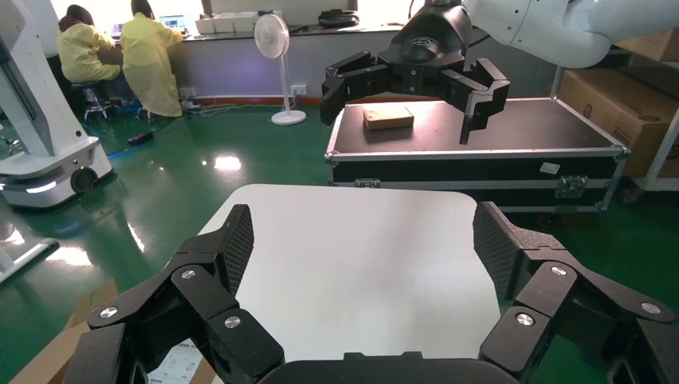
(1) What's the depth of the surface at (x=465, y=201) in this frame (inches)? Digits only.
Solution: 30.2
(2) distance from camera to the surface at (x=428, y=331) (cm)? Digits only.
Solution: 50.2
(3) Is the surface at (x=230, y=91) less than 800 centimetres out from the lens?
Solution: yes
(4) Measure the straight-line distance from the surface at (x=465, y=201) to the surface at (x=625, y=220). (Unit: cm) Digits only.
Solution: 177.7
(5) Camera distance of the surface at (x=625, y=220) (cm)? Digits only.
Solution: 193.9
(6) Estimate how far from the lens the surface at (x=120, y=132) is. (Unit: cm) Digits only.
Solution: 357.6
